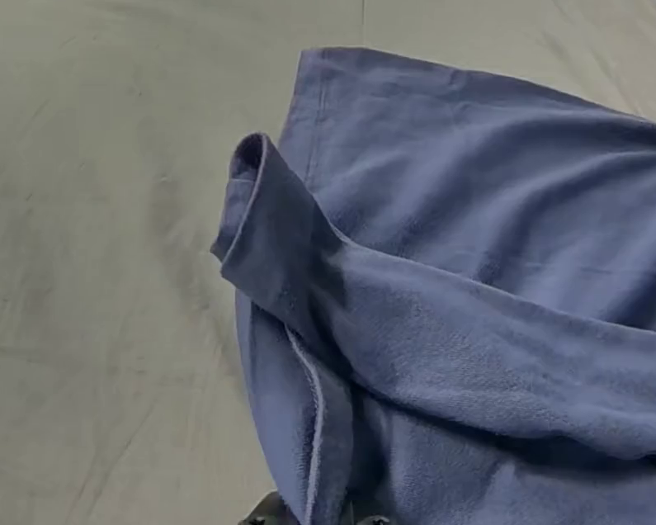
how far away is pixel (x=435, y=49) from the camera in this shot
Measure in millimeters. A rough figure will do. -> 323
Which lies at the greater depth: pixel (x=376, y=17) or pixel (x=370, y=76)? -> pixel (x=376, y=17)
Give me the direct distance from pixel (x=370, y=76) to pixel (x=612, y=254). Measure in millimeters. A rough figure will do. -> 174
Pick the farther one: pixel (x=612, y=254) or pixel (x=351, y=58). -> pixel (x=351, y=58)
